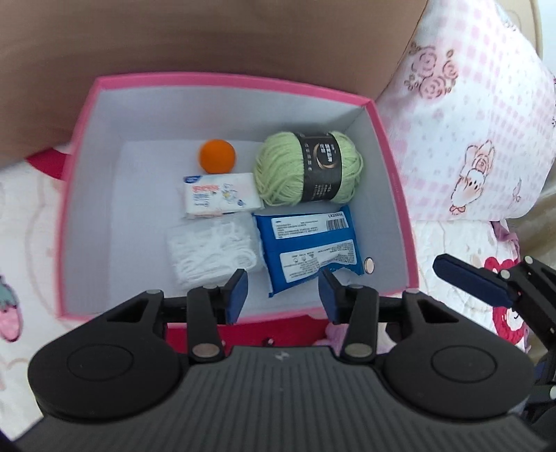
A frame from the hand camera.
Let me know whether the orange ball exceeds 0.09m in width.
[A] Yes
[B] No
[B]
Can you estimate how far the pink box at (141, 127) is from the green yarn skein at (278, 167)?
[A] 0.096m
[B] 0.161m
[B]
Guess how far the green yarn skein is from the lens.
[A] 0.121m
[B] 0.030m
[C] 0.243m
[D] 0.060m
[C]
